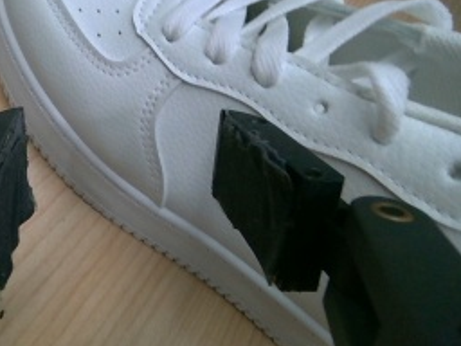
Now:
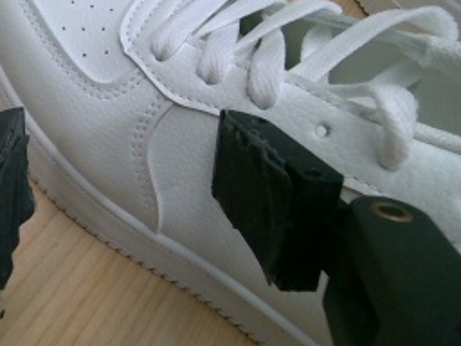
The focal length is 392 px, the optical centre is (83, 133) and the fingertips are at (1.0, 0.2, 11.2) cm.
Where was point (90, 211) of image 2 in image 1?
[97, 186]
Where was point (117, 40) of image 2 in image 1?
[131, 22]
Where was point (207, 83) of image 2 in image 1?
[214, 63]
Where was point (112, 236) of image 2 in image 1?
[117, 213]
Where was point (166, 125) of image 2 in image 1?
[174, 101]
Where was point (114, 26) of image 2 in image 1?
[128, 8]
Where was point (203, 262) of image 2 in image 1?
[203, 236]
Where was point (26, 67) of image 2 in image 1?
[43, 46]
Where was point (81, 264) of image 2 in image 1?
[86, 238]
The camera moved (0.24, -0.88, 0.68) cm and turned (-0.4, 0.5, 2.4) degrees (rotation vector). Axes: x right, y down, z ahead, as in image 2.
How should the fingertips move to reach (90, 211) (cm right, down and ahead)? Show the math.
Match in image 1: (97, 186)
Lens distortion: small
With the camera's turn undone = (97, 186) rotated by (0.4, -0.5, -2.4) degrees = (96, 183)
Parallax in y = 183 - 211 = -28 px
Pixels from centre = 183 - 133 = 50 px
Depth = (focal length · move down - pixels from centre · move ahead) / parallax = (392 · (-0.88) - 50 · 0.68) / (-28) = (-344.96 - 34) / (-28) = -378.96 / (-28) = 13.5 cm
Right of the camera = (x - centre x) · depth / focal length = (90 - 83) · 13.5 / 392 = 0.2 cm
Down from the camera = (y - centre y) · depth / focal length = (211 - 133) · 13.5 / 392 = 2.7 cm
From the fingertips = (right, down, depth) - fingertips = (0.2, 2.7, 13.5) - (1.0, 0.2, 11.2) = (-0.8, 2.5, 2.3) cm
If I closed now, would that point be between the fingertips? no
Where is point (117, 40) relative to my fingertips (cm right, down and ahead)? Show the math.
Match in image 1: (131, 22)
Lens distortion: small
With the camera's turn undone = (131, 22) rotated by (0.4, -0.5, -2.4) degrees = (123, 17)
Parallax in y = 17 - 40 = -23 px
Pixels from centre = 17 - 133 = -116 px
Depth = (focal length · move down - pixels from centre · move ahead) / parallax = (392 · (-0.88) - (-116) · 0.68) / (-23) = (-344.96 - (-78.88)) / (-23) = -266.08 / (-23) = 11.6 cm
Right of the camera = (x - centre x) · depth / focal length = (117 - 83) · 11.6 / 392 = 1.0 cm
Down from the camera = (y - centre y) · depth / focal length = (40 - 133) · 11.6 / 392 = -2.8 cm
From the fingertips = (right, down, depth) - fingertips = (1.0, -2.8, 11.6) - (1.0, 0.2, 11.2) = (0.0, -3.0, 0.4) cm
If I closed now, would that point be between the fingertips? no
